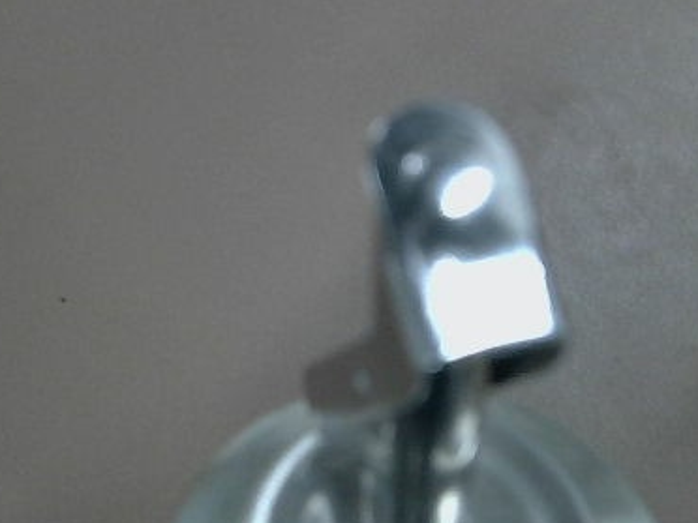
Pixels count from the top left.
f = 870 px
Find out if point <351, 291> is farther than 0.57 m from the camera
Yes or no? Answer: No
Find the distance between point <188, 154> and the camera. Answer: ~32.5 cm
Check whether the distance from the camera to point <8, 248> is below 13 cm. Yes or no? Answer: No
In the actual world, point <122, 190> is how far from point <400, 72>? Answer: ~11.9 cm
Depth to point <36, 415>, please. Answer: ~29.0 cm
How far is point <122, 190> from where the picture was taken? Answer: ~31.8 cm
